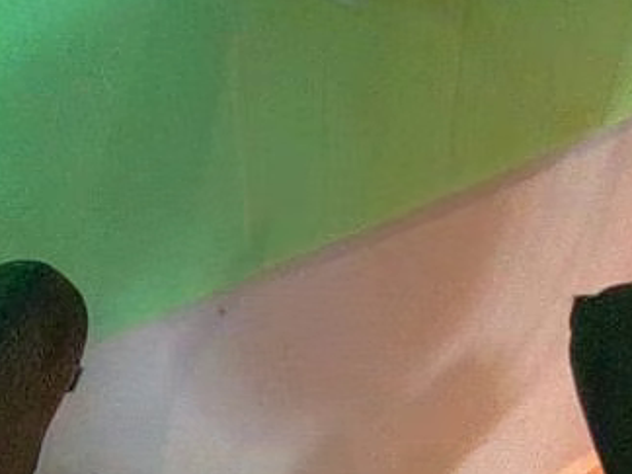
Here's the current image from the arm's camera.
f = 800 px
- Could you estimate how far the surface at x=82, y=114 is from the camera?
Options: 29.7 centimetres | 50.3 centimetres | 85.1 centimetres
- 29.7 centimetres
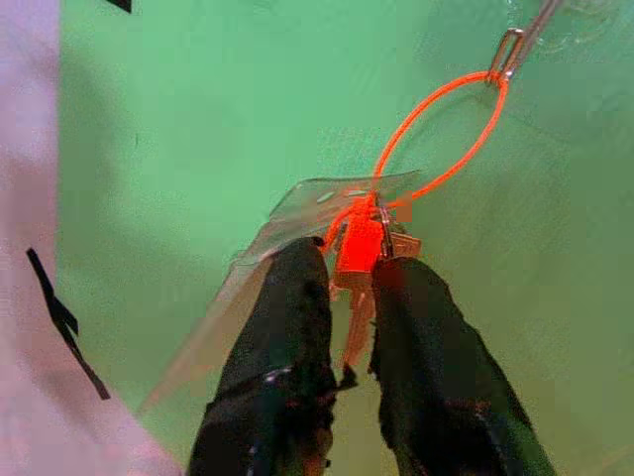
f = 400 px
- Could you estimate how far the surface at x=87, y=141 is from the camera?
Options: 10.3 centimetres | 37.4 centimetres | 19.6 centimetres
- 19.6 centimetres
